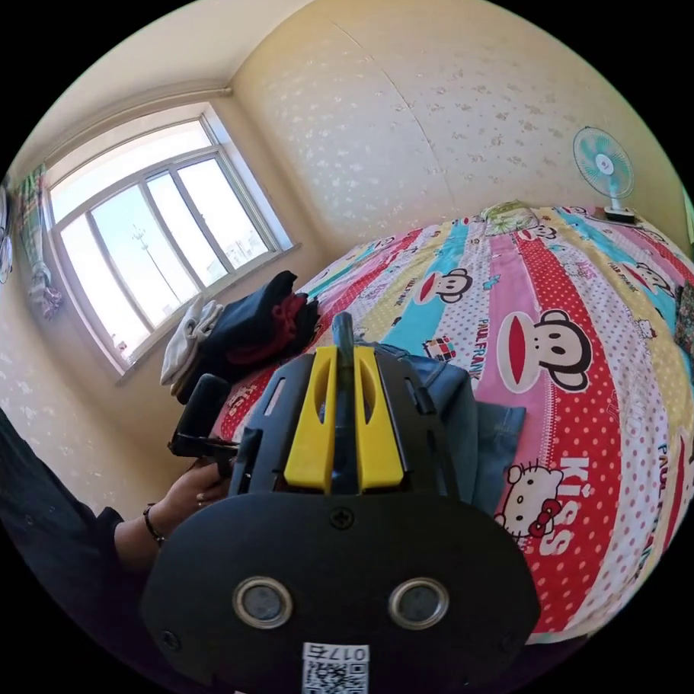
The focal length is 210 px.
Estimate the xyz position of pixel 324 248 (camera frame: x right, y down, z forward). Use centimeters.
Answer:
(-23.7, -103.7, 211.8)

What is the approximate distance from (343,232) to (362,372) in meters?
2.073

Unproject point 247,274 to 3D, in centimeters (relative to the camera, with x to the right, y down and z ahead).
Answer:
(-84.2, -61.9, 163.9)

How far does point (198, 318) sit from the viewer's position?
62.7 cm

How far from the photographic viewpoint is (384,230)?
1636 mm

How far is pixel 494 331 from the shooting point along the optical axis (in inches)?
14.39

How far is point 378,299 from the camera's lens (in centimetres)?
70.5

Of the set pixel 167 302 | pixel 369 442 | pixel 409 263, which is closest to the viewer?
pixel 369 442

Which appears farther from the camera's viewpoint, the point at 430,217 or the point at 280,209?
the point at 280,209

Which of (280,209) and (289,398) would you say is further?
(280,209)

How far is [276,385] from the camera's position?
0.296 feet

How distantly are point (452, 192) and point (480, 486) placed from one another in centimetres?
165.3

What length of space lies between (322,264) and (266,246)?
619 millimetres

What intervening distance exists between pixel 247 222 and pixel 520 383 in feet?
7.794

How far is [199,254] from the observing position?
147.9 centimetres

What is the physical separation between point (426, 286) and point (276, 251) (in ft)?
5.899

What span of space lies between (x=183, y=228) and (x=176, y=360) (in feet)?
5.173

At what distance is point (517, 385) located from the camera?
0.253 meters

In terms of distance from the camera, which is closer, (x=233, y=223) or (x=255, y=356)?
(x=255, y=356)

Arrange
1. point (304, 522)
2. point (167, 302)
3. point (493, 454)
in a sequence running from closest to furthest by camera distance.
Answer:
1. point (304, 522)
2. point (493, 454)
3. point (167, 302)

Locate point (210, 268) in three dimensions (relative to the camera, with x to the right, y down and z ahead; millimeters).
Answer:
(-1183, -695, 1570)

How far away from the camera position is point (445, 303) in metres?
0.529

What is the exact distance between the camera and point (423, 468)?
0.060 metres
